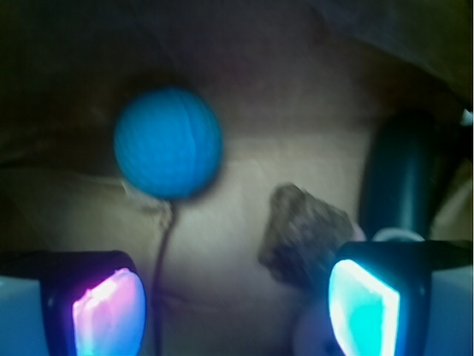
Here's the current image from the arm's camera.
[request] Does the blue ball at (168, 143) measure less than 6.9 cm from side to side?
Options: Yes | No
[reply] Yes
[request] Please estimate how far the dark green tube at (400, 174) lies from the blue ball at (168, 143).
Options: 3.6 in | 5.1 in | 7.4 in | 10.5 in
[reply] 3.6 in
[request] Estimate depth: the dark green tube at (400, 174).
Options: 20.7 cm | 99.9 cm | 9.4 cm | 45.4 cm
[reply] 9.4 cm
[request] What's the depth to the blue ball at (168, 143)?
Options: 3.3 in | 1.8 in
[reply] 3.3 in
